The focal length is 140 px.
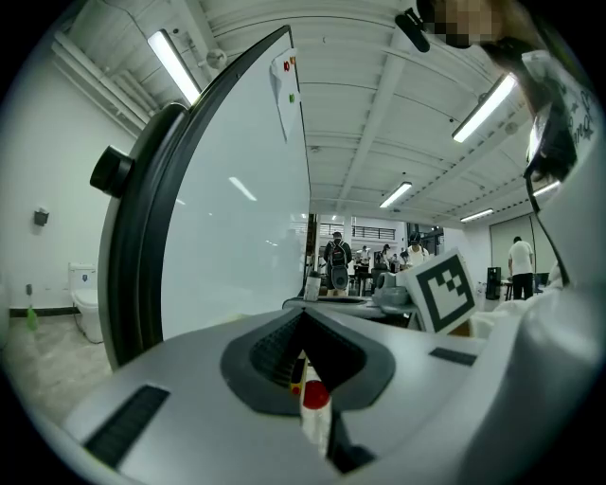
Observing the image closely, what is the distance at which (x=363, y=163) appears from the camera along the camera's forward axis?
2.214 m

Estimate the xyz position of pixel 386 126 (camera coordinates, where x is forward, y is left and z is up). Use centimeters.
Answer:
(139.7, -109.0, 148.9)

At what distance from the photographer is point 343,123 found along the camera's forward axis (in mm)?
1521

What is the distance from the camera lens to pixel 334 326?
0.249 ft

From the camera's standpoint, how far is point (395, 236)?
10.073ft

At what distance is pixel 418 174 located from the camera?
2.135 m

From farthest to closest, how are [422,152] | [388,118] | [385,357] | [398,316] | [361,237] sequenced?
[361,237] > [422,152] > [388,118] > [398,316] > [385,357]

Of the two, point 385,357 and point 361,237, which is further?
point 361,237

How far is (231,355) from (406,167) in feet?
10.043

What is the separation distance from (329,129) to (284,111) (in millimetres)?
1909

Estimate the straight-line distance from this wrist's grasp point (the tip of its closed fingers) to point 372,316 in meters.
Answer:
0.067

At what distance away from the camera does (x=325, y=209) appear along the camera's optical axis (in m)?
3.249

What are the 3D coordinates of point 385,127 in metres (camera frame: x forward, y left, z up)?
(1.416, -1.086, 1.488)

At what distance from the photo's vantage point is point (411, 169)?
80.76 inches

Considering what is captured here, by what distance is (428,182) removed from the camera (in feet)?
7.397

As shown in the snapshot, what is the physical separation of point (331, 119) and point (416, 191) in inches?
100.85

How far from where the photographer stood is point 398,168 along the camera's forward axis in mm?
2125

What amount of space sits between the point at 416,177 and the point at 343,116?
75.78 inches

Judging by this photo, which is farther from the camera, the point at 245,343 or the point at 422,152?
the point at 422,152

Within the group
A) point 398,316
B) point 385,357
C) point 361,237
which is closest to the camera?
point 385,357

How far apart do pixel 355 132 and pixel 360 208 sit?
1.849m

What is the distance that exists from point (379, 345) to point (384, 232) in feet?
11.818

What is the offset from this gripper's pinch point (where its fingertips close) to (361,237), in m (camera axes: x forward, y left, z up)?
(3.021, -1.333, 0.142)

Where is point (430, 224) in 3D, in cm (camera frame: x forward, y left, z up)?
(299.9, -334.2, 44.9)

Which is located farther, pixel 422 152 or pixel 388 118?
pixel 422 152

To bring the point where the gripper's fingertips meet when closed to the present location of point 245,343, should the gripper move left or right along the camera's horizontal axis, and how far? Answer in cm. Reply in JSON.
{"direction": "left", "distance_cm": 3.6}

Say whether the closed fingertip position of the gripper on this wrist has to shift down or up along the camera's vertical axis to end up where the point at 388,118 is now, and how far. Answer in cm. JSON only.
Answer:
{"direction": "up", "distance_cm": 156.2}
